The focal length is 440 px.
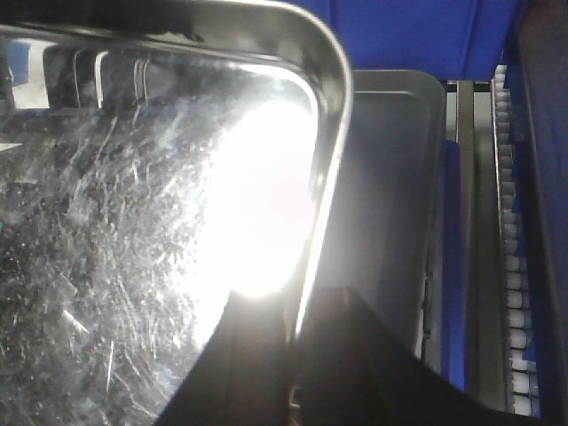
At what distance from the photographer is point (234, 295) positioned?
0.348ft

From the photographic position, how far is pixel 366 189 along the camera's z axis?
0.298 meters

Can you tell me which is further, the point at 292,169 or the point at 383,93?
the point at 383,93

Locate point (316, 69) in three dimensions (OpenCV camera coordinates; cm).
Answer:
(1.3, -5.1, 17.4)

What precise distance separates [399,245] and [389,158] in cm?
6.9

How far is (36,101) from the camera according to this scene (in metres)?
0.206

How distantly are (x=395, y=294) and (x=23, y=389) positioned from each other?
190mm

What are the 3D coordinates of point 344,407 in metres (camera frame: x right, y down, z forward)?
(0.011, 0.036, 0.076)

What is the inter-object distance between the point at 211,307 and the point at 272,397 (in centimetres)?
10.1

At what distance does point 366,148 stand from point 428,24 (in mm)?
113

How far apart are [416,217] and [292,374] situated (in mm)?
209

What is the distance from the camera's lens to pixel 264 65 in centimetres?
18.7

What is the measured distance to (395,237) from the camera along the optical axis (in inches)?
10.80

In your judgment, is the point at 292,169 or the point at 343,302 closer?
the point at 343,302

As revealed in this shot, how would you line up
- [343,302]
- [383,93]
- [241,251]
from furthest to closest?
[383,93], [241,251], [343,302]

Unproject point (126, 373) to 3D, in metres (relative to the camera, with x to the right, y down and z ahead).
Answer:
(-0.061, 0.068, 0.171)

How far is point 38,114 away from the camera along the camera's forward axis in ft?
0.674

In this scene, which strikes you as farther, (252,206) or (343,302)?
(252,206)

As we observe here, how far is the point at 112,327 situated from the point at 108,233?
0.039 metres

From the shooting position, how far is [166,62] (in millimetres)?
197

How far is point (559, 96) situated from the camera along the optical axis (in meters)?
0.289

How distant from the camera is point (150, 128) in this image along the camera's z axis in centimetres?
19.8

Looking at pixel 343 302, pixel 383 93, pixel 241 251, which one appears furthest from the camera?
pixel 383 93
